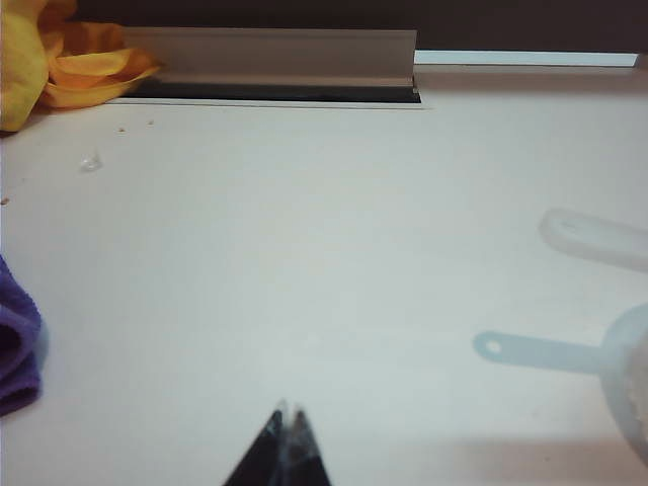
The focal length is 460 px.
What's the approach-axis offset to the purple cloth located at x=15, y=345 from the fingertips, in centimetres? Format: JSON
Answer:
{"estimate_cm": 11.2}
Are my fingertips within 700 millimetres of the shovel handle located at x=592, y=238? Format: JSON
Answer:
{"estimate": true}
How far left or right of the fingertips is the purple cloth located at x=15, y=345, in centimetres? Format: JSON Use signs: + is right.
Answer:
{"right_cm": -15.1}
